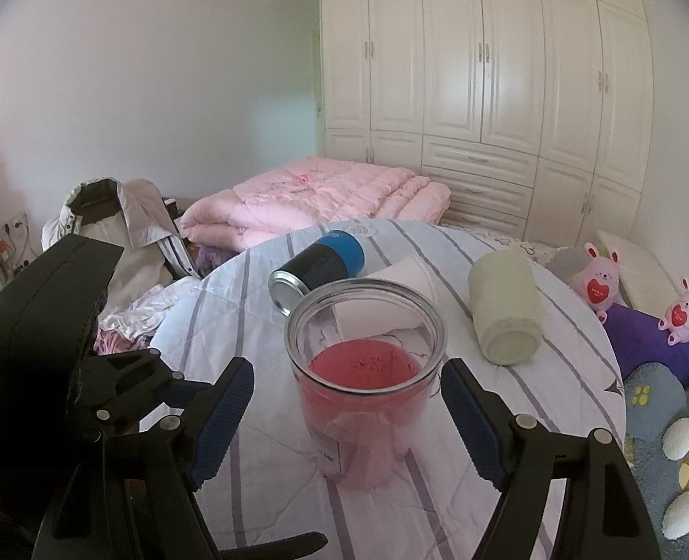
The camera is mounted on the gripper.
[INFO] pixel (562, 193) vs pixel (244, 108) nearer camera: pixel (562, 193)
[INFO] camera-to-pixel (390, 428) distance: 0.4 feet
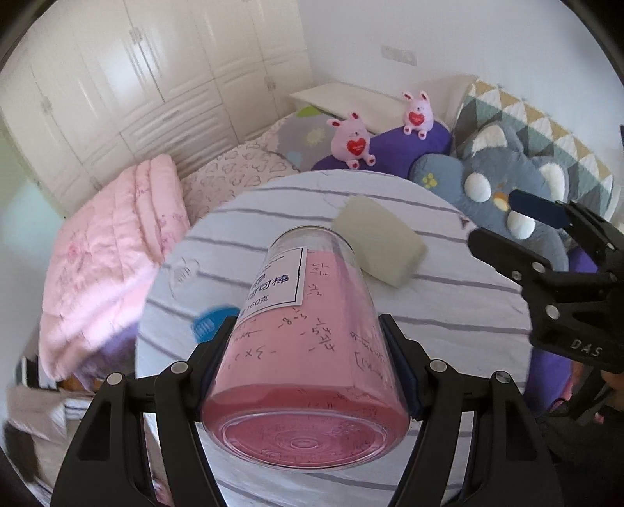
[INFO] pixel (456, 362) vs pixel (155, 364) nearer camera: pixel (456, 362)
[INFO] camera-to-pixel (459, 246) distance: 0.9 feet
